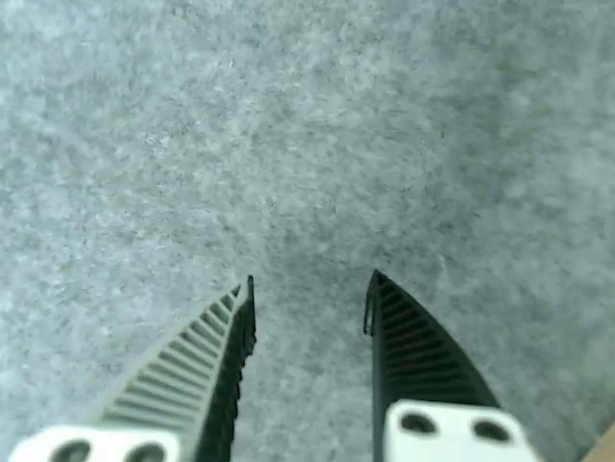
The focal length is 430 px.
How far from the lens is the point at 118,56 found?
13.1cm

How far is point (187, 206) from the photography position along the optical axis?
0.446ft

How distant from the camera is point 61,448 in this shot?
6.9cm

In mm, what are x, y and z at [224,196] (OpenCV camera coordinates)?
(-26, -12, 136)

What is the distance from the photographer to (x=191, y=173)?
13.5cm

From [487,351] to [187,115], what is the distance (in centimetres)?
12.2

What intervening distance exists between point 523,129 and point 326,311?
0.09m

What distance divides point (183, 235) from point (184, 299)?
0.068 ft

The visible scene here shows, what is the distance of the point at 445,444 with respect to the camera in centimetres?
7.0

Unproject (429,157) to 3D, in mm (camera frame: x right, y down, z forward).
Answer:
(39, -24, 136)

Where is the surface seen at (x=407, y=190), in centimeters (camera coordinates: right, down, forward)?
(3.2, -1.4, 13.7)

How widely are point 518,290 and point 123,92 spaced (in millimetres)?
139

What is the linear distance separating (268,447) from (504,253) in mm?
100

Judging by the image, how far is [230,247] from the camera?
0.14 m

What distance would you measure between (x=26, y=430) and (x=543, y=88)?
0.649 feet

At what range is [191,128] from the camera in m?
0.13

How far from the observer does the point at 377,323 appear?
0.351 feet

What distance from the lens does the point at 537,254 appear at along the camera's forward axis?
14.1cm
